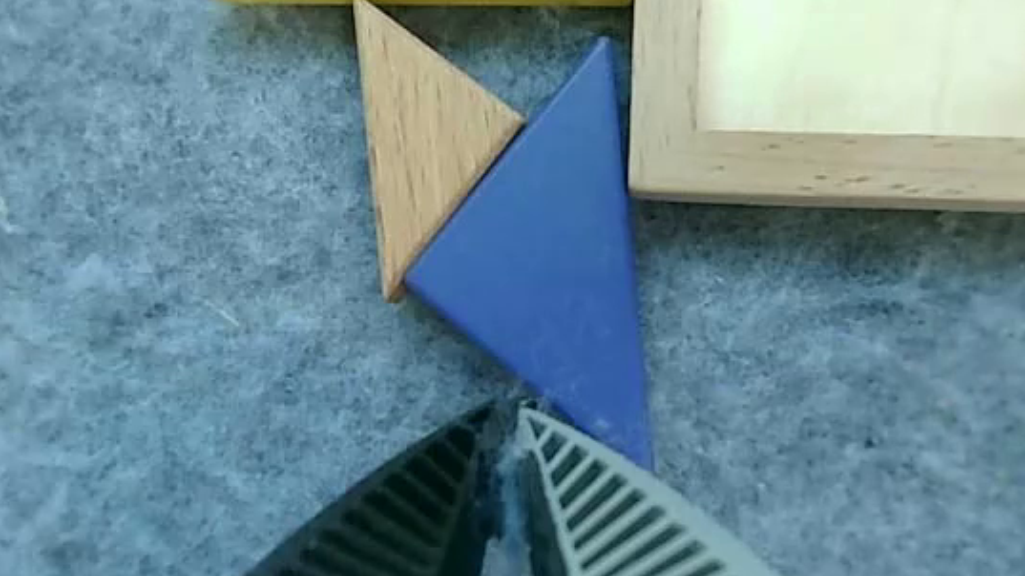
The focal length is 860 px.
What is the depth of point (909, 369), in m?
0.13
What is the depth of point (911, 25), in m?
0.13
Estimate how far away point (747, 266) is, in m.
0.13
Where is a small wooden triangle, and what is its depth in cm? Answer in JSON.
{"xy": [438, 130], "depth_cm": 13.0}
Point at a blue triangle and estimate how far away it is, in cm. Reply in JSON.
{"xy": [527, 269], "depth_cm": 12.7}
